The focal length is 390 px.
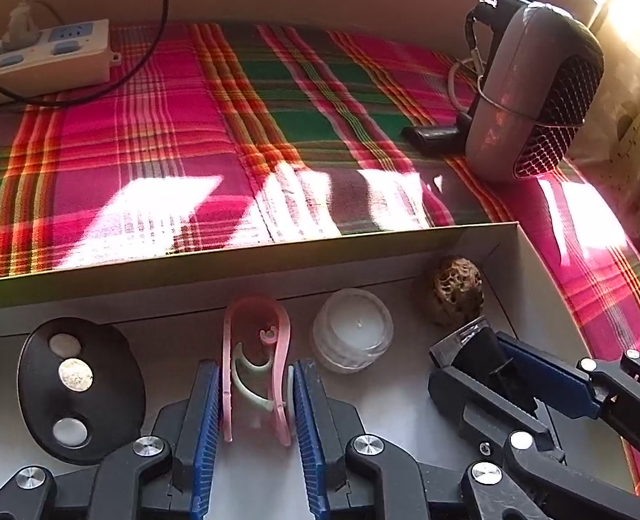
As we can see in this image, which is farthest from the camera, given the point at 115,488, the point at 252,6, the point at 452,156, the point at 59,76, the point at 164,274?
the point at 252,6

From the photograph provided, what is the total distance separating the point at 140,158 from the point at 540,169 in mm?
263

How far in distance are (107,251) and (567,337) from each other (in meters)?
0.201

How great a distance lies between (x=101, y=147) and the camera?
17.8 centimetres

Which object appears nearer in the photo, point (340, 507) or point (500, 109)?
point (340, 507)

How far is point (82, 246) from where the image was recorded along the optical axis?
0.455ft

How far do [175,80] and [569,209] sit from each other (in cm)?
32.5

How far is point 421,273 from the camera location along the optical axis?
16.9 cm

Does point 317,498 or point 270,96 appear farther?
point 270,96

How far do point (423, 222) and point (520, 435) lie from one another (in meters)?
0.131

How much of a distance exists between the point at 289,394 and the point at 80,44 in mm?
255

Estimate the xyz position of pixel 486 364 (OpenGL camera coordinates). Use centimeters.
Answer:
(6.4, -3.8, -13.4)

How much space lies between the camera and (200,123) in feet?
0.684

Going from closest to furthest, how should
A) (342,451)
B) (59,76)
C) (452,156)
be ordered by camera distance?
(342,451) → (59,76) → (452,156)

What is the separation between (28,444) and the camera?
0.089 metres

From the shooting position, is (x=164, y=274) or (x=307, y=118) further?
(x=307, y=118)

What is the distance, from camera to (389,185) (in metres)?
0.212

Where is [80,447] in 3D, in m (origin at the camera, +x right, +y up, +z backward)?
(-0.065, -0.053, -0.085)

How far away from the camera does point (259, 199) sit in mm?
182

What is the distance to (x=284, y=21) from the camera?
0.347 meters

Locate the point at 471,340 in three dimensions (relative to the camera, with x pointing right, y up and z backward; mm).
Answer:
(58, -30, -139)

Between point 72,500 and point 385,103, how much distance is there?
0.305 metres

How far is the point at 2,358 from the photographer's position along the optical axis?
3.93 inches
